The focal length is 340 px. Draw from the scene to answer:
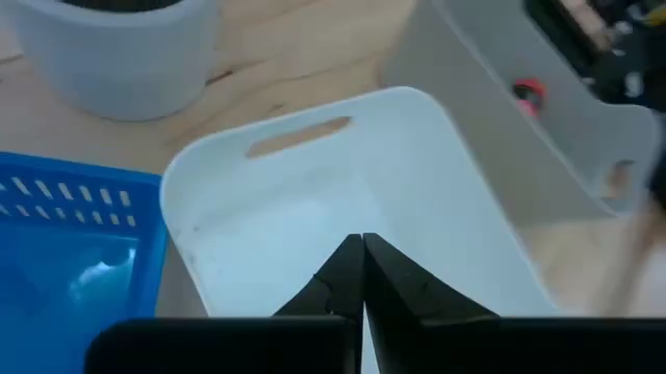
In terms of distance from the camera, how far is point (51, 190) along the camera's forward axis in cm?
13.6

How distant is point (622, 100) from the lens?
1.189 ft

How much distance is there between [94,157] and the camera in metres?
0.177

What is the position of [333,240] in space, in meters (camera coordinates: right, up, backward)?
(-0.001, -0.031, -0.206)

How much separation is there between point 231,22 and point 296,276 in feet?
0.598

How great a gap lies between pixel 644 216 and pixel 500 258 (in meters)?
0.315

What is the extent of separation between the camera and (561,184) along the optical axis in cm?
20.7

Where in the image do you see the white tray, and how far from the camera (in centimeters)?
(313, 219), 20.6 centimeters

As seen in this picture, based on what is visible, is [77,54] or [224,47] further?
[224,47]

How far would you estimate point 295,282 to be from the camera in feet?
0.633

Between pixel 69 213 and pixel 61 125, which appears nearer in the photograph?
pixel 69 213

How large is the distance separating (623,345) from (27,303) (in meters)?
0.204

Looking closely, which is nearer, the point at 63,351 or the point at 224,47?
the point at 63,351

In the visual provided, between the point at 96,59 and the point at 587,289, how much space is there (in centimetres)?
37.9

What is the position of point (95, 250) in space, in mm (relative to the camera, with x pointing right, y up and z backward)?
(-117, -30, -163)

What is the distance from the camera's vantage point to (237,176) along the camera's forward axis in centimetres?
19.2

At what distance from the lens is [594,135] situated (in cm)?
29.9

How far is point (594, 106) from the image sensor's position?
0.947ft
